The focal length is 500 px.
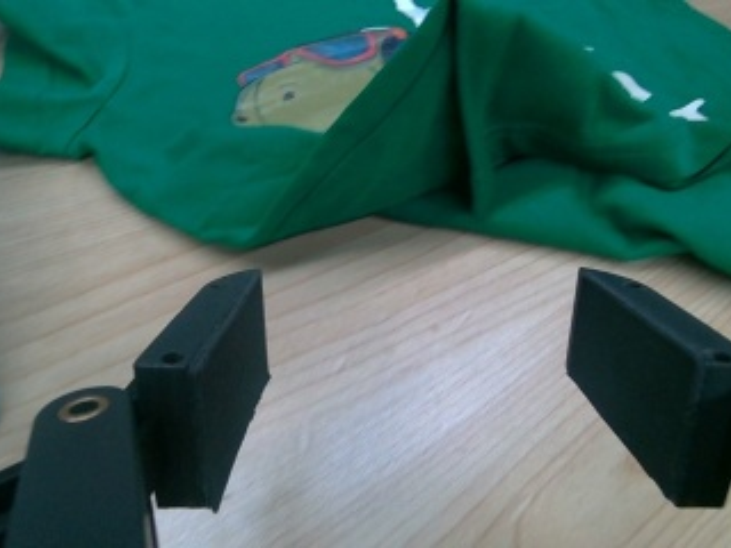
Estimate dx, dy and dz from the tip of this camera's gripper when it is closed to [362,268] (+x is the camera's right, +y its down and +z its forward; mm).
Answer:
(-11, -10, 63)

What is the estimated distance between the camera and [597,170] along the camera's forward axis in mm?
194

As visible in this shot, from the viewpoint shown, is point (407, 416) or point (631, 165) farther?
point (631, 165)

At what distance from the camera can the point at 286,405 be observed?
0.146 m

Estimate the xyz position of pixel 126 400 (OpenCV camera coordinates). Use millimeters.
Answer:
(-31, 16, 64)

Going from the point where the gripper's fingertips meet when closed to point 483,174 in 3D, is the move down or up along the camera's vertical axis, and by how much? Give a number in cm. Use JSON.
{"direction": "up", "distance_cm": 4.2}

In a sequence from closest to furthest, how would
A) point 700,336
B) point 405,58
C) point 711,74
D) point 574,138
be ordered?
point 700,336 → point 405,58 → point 574,138 → point 711,74

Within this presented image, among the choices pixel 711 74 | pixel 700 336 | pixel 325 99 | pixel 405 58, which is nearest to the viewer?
pixel 700 336

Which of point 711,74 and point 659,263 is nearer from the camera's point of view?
point 659,263

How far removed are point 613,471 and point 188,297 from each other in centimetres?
14.1

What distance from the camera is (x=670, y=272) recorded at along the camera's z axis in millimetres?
183

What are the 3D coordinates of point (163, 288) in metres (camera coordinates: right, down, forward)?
(-0.068, 0.005, 0.166)

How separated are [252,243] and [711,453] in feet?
0.457

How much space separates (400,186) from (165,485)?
0.127 m

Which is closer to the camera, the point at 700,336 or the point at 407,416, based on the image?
the point at 700,336

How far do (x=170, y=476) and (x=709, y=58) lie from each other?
0.328m

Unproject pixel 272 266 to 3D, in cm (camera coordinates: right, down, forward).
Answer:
(-3.2, -0.3, 17.4)

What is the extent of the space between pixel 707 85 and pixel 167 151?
264 millimetres

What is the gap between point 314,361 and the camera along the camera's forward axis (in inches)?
6.09

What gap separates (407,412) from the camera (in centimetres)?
14.8

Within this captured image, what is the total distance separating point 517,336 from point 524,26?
0.312ft

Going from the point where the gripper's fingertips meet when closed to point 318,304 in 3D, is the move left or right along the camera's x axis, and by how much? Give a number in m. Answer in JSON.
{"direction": "left", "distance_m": 0.025}

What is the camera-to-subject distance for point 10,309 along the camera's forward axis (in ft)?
0.517

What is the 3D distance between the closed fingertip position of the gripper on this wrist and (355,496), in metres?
0.058

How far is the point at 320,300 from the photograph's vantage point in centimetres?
16.8

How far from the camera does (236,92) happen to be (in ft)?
0.733

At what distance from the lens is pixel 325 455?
5.48 inches
